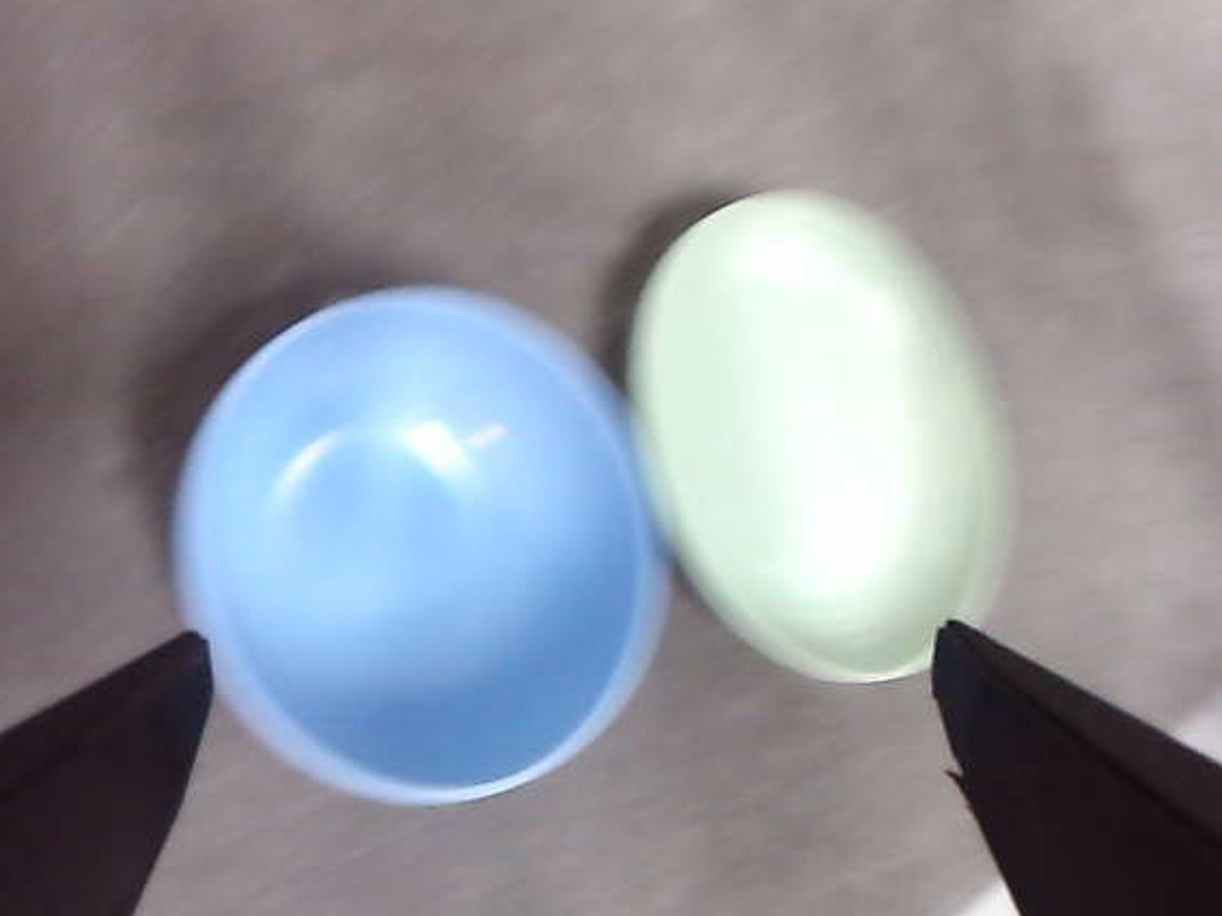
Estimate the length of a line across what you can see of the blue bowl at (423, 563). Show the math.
Actual size ≈ 13.5 cm
Edges: (350, 301), (479, 796)
Apparent size = √((479 − 350)² + (796 − 301)²) = 512 px
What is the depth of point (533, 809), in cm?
31.8
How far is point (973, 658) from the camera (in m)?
0.110
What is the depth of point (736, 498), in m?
0.377
